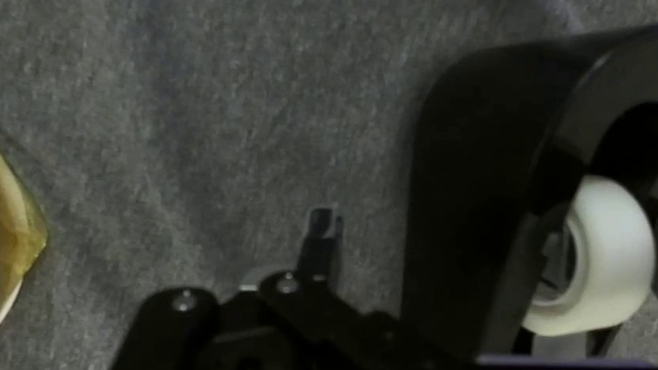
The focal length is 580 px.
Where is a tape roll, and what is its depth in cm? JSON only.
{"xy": [604, 295], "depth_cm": 15.8}
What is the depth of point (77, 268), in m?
0.191
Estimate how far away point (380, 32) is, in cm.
19.2
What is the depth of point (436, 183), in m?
0.183
